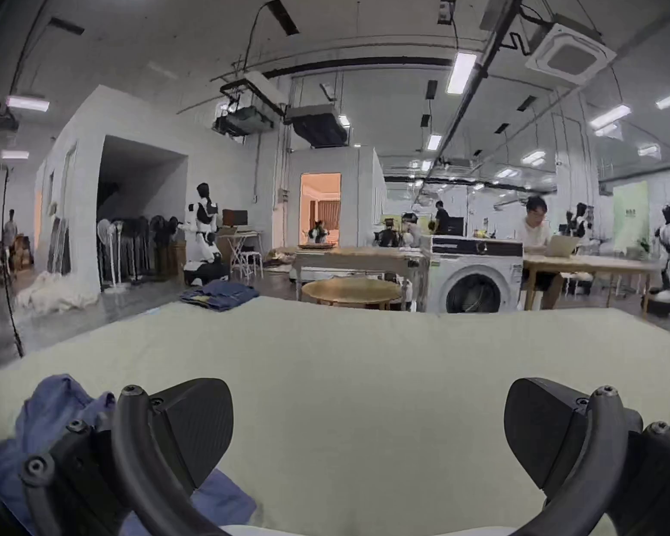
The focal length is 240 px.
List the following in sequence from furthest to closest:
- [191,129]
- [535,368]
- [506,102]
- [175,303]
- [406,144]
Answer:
1. [406,144]
2. [506,102]
3. [191,129]
4. [175,303]
5. [535,368]

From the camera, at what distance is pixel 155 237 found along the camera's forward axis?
3759 millimetres

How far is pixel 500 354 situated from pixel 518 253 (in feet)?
3.146

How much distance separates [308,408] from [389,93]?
8213mm

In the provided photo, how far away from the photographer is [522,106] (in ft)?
16.712

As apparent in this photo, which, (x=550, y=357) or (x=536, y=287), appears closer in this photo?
(x=550, y=357)

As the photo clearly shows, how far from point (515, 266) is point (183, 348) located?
1.574 meters

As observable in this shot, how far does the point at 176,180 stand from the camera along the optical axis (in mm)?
4161

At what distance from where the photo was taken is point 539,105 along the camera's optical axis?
454.2 centimetres

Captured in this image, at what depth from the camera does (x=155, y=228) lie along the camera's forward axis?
387.4 cm

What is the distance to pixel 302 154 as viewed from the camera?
623.4 centimetres

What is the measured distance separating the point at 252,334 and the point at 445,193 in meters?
8.257

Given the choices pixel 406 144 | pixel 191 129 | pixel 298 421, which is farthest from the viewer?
pixel 406 144

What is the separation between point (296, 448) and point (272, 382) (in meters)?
0.174

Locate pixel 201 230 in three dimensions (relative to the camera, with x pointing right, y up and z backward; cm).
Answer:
(-201.9, 54.5, -335.2)

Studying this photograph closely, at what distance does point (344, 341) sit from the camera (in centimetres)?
64.7

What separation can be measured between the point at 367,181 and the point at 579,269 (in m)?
5.583

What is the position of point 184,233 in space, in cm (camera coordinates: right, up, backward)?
(-304.3, 66.0, -434.0)

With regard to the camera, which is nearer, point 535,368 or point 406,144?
point 535,368

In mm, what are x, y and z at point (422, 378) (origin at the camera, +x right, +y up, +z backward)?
(175, -232, -452)

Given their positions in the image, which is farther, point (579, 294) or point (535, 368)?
point (579, 294)

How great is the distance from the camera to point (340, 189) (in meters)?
6.214

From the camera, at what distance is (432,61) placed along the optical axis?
278.2cm
